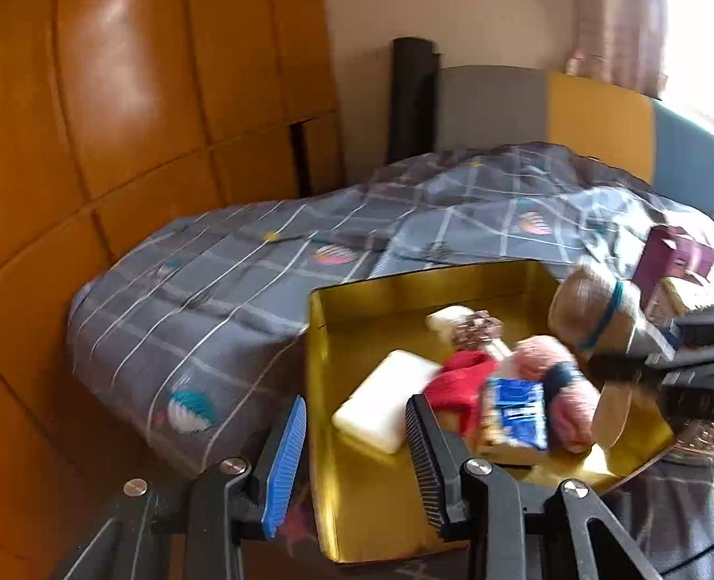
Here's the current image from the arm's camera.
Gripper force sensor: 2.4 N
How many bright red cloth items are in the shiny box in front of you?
There is one bright red cloth item in the box.
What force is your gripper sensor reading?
My gripper force sensor reads 2.4 N.
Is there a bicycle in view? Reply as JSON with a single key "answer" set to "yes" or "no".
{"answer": "no"}
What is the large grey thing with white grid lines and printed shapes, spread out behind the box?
It is a quilt or bed cover.
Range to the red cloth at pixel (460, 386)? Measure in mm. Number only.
237
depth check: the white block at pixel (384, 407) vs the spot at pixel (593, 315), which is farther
white block
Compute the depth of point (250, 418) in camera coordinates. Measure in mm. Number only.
284
